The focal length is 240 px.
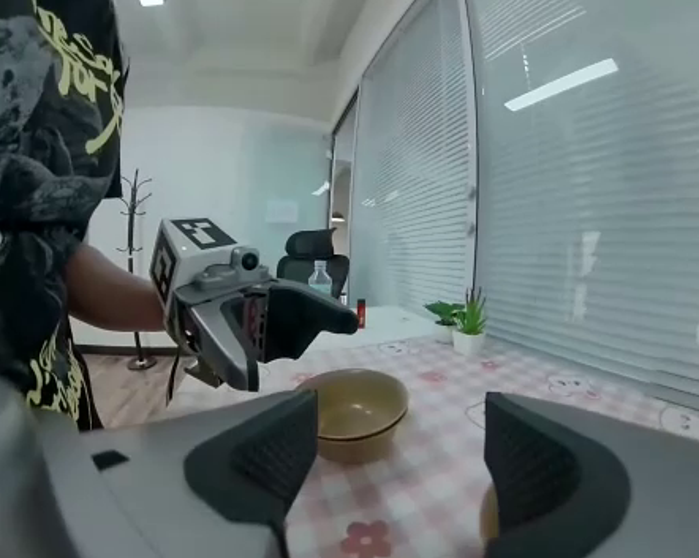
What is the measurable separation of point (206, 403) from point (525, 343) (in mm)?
605

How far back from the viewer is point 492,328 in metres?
0.526

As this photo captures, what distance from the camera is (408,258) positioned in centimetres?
90.1

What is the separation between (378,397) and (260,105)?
293.8cm

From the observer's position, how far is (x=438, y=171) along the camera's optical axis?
717mm

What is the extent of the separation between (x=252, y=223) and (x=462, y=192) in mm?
2062

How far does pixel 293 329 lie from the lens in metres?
0.260

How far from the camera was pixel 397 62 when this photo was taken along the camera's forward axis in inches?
39.53

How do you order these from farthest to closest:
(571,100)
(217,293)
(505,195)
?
(505,195), (571,100), (217,293)

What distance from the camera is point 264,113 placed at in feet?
7.271

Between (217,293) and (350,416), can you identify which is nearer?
(217,293)

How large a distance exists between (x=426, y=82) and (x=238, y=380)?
3.694 feet

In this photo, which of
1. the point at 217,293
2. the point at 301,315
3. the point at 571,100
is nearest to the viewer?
the point at 217,293

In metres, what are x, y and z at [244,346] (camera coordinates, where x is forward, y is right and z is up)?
(0.154, -0.070, -0.044)

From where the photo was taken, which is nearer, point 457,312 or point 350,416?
point 350,416

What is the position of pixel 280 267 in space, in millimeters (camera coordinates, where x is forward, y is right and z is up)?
(1441, -413, 66)

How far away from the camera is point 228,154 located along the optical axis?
7.009 ft

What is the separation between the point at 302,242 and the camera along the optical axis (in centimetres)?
135.3

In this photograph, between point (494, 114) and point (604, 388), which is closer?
point (604, 388)

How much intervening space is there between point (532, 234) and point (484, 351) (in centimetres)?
27.9

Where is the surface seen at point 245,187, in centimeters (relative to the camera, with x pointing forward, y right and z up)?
(220.1, -101.3, 86.8)

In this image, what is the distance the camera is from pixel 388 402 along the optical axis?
241 mm

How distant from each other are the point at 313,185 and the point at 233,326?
2445 mm
